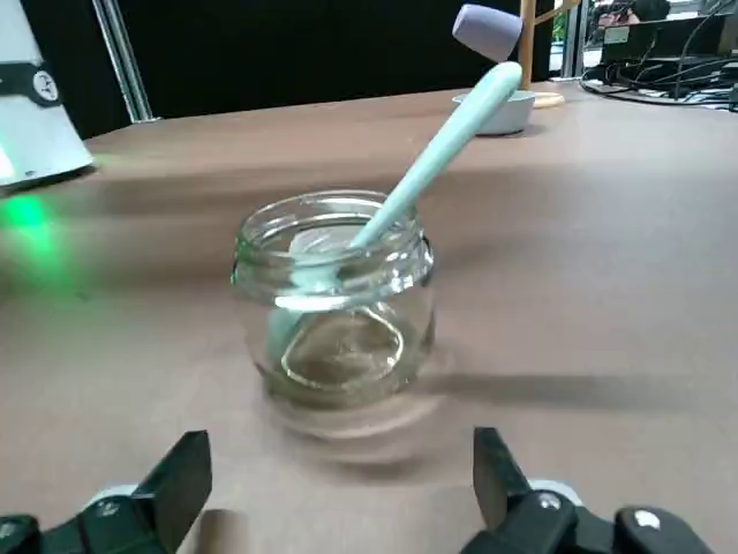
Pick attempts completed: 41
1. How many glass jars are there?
One jar
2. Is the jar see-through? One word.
Yes
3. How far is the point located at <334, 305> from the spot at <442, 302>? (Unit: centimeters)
Between the point located at <334, 305> and the spot at <442, 302>, the distance is 10.5 cm.
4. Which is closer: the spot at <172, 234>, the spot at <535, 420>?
Depth-wise, of the spot at <172, 234> and the spot at <535, 420>, the nearer is the spot at <535, 420>.
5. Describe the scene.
A clear glass jar holding a pale blue-green utensil stands on a brownish tabletop, with two black gripper fingers in the foreground. Behind it are a small pale dish, a purple cup hanging on a wooden stand, and a tangle of dark cables. A white object with a dark band is at the left, near a green glow on the table.
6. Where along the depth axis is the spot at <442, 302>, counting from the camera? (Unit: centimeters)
The spot at <442, 302> is at a depth of 24.9 cm.
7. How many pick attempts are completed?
41 attempts
